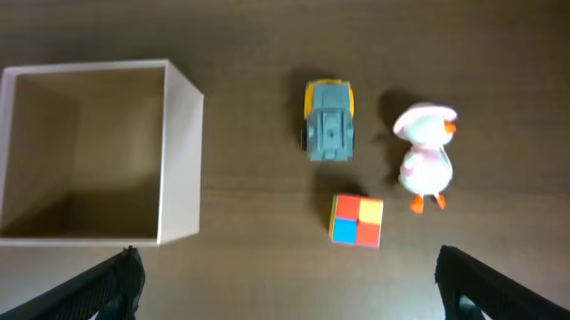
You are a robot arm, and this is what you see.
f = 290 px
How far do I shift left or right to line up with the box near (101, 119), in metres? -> Left by 0.261 m.
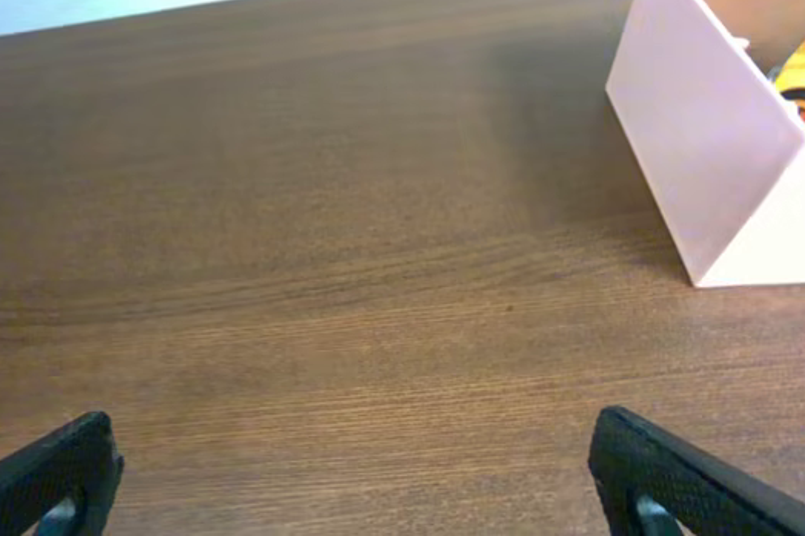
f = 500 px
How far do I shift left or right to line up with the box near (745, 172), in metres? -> Right by 0.178 m.
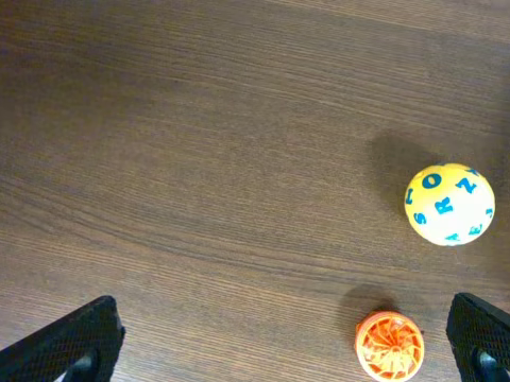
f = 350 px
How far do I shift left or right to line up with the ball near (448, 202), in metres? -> Right by 0.117 m.
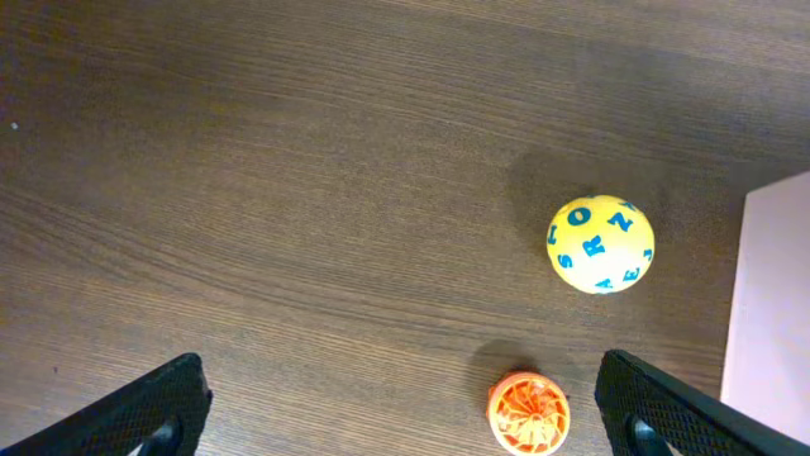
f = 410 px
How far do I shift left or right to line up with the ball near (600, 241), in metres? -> Right by 0.118 m.
